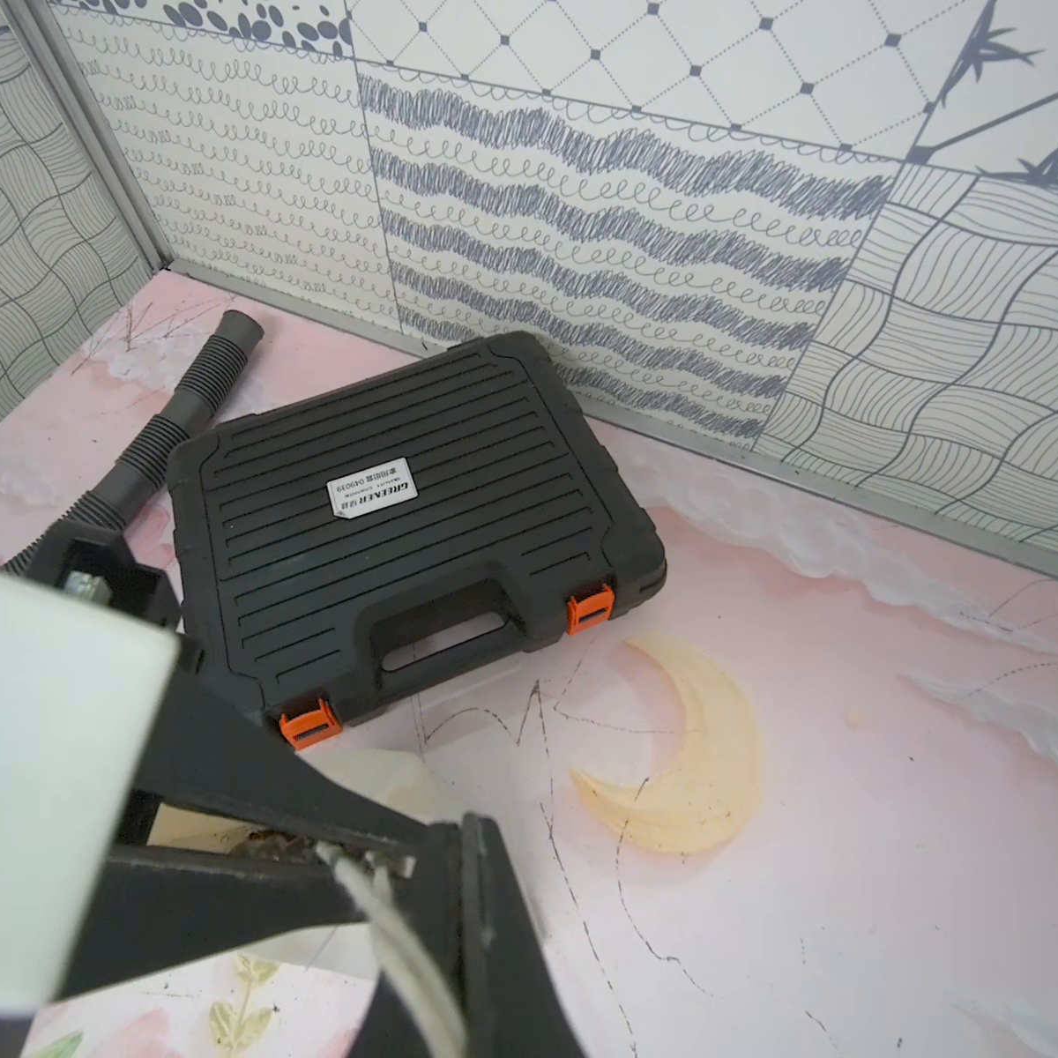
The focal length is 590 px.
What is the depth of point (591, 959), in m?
0.389
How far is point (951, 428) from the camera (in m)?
0.484
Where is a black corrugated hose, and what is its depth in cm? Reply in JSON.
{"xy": [113, 501], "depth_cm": 56.1}
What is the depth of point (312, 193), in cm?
62.5
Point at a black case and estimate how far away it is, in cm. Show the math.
Location: (525, 531)
Edges: (355, 385), (453, 675)
Size in pixels = sqrt((453 - 355)^2 + (675 - 385)^2) = 306 px
True size: about 26.6 cm
Distance from the camera = focal length * true size / size in pixels = 590 * 26.6 / 306 = 51.3 cm
